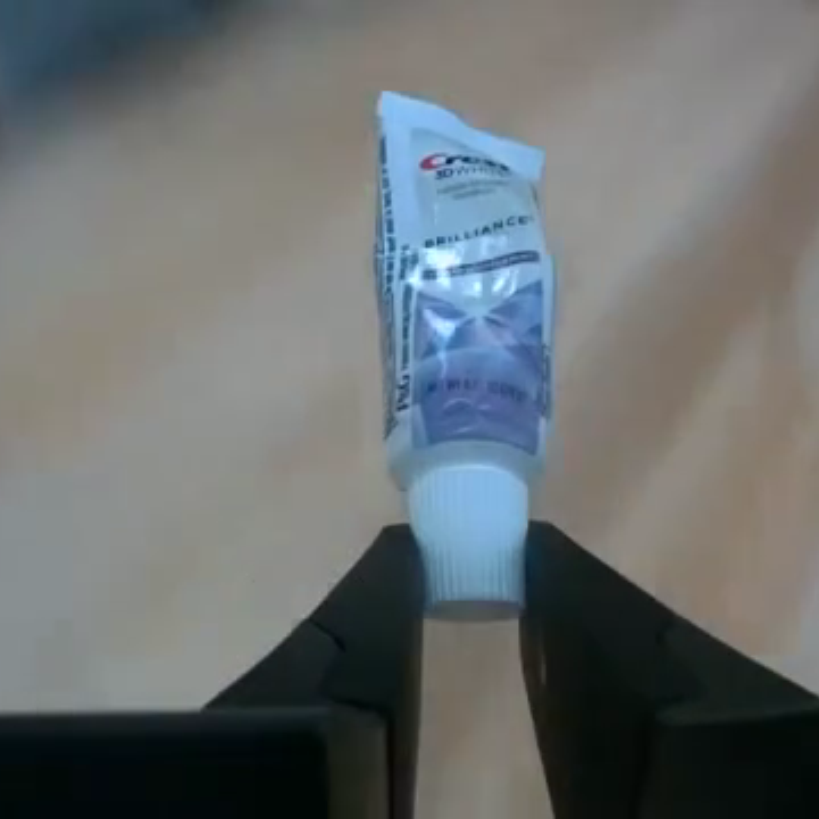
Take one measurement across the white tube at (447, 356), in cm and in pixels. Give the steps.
True span ~ 2.4 cm
Opposite edges: (383, 356), (549, 356)
Apparent span = 549 - 383 = 166 px
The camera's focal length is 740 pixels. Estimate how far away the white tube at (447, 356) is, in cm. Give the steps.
Distance from the camera = focal length * true span / apparent span = 740 * 2.4 / 166 = 10.7 cm
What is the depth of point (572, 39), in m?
0.311
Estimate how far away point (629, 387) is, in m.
0.209
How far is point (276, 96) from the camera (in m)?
0.262
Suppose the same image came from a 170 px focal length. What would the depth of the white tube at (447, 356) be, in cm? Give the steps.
Distance from the camera = focal length * true span / apparent span = 170 * 2.4 / 166 = 2.5 cm
